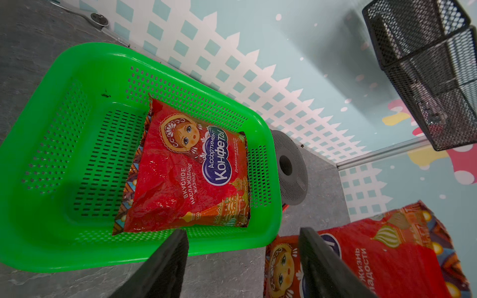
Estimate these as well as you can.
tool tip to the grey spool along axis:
341 mm.
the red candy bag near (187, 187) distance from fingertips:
214 mm.
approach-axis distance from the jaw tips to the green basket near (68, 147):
138 mm.
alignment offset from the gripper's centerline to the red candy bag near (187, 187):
Left 91 mm; down 104 mm.
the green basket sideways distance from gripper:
Left 234 mm.
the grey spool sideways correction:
Right 144 mm.
